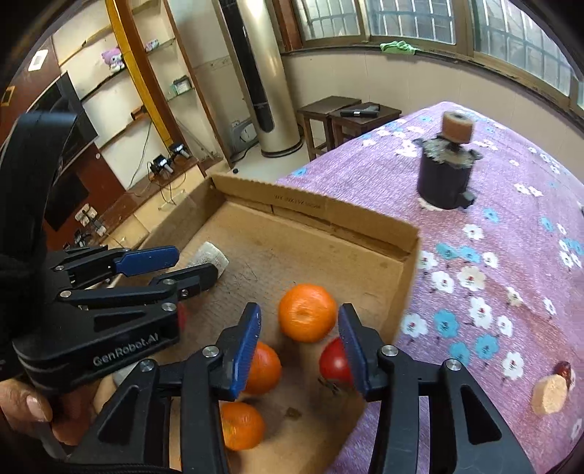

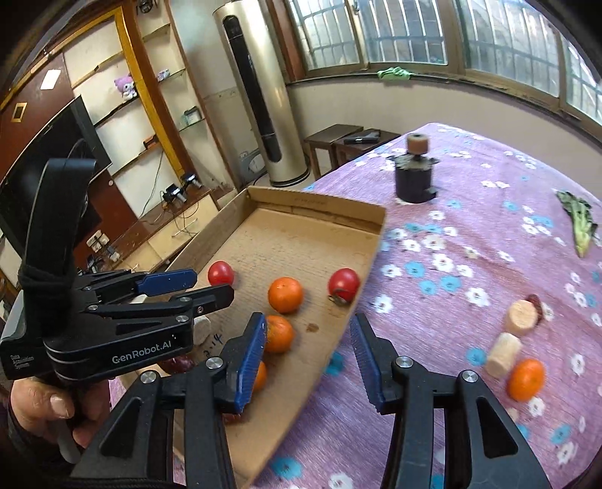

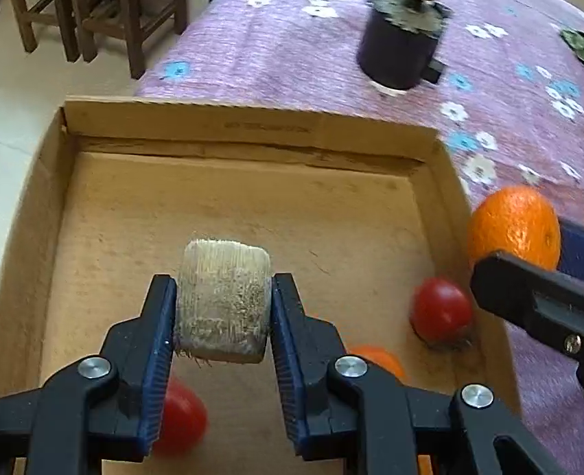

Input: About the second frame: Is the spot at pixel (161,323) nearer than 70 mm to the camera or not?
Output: Nope.
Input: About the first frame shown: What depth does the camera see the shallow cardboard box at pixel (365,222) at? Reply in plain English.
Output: 156 mm, roughly.
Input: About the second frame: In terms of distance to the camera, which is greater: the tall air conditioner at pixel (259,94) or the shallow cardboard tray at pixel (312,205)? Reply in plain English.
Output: I think the tall air conditioner.
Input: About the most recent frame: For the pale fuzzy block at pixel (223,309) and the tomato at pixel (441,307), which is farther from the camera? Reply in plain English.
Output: The farther one is the tomato.
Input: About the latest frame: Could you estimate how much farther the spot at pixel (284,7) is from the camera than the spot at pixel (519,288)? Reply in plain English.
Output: Something like 203 mm.
